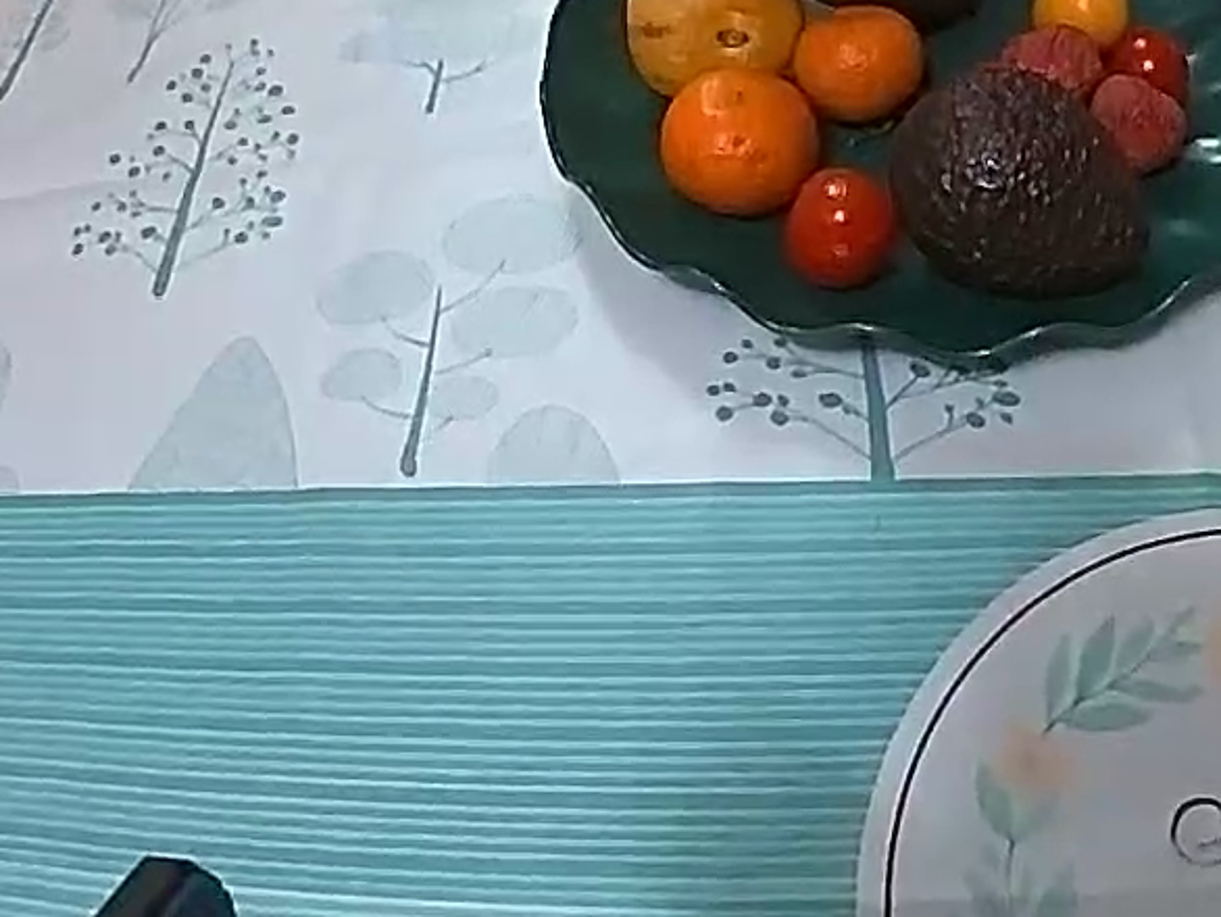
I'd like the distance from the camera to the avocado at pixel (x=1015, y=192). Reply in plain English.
Relative to the camera, the avocado at pixel (x=1015, y=192) sits at a depth of 314 millimeters.
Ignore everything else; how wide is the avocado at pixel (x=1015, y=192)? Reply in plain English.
The avocado at pixel (x=1015, y=192) is roughly 58 millimeters across.
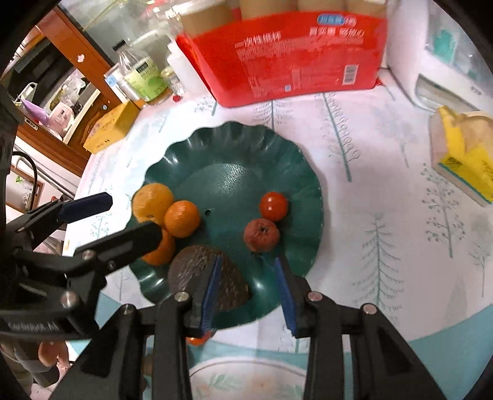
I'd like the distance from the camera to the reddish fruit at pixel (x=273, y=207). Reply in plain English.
Relative to the camera, the reddish fruit at pixel (x=273, y=207) sits at a depth of 170 millimeters.
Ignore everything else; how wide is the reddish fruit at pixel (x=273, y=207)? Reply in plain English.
The reddish fruit at pixel (x=273, y=207) is roughly 26 millimeters across.
